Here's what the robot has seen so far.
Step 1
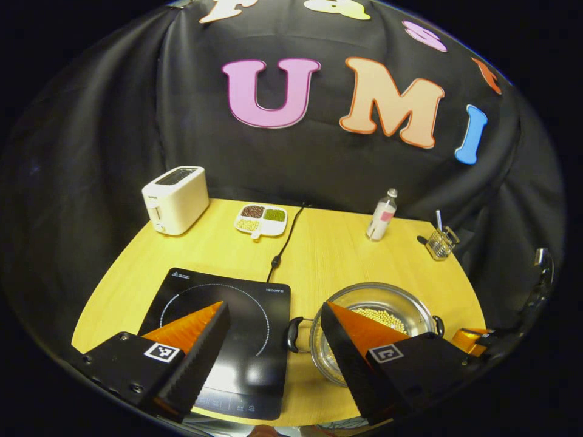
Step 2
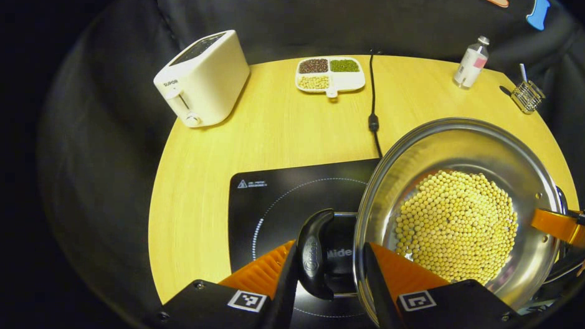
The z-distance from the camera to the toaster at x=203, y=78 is 290 millimetres.
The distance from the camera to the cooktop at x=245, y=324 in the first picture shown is 281 millimetres.
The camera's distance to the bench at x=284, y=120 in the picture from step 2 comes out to 375 millimetres.
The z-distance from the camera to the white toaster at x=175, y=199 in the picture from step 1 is 446 millimetres.
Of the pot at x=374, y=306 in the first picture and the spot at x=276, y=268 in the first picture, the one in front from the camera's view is the pot at x=374, y=306 in the first picture.
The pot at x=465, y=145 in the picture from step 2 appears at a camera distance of 160 millimetres.
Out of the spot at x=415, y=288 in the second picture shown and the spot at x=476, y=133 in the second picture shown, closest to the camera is the spot at x=415, y=288 in the second picture shown.
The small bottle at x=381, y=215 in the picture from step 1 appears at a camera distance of 548 millimetres.
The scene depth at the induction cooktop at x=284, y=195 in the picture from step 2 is 243 millimetres.
